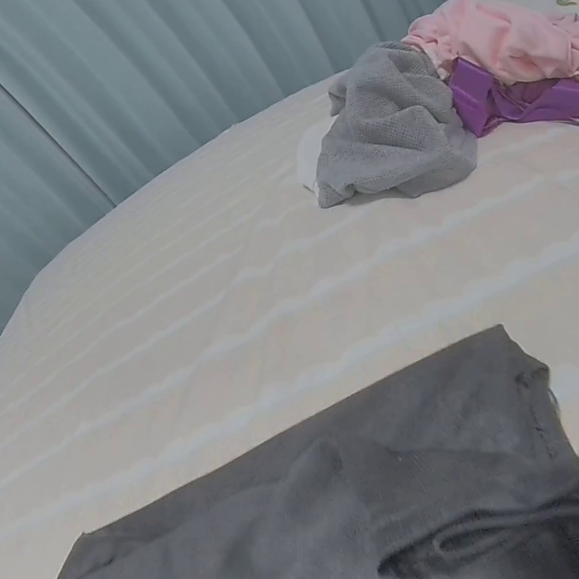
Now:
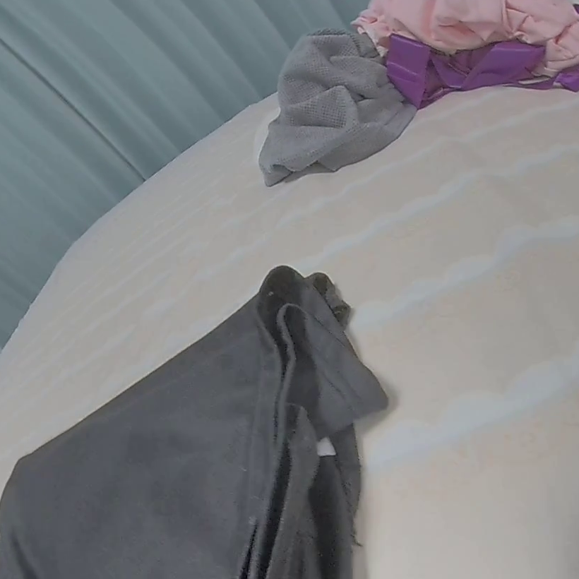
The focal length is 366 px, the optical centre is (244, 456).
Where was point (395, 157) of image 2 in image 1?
[491, 191]
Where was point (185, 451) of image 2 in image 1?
[405, 565]
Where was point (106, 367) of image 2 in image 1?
[158, 423]
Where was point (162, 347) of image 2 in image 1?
[257, 401]
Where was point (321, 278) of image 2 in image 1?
[502, 333]
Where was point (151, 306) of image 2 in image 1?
[207, 345]
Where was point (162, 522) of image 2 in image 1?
out of view
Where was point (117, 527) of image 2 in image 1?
out of view
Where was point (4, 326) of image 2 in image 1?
out of view
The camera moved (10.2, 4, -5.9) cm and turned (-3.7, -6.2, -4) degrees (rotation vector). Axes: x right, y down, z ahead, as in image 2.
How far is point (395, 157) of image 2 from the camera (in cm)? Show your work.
Same point in image 1: (491, 191)
Lens distortion: too large to triangulate
Estimated depth ≈ 23.2 cm
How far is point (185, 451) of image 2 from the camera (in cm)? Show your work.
Same point in image 1: (405, 565)
Lens distortion: too large to triangulate
Estimated depth ≈ 18.3 cm
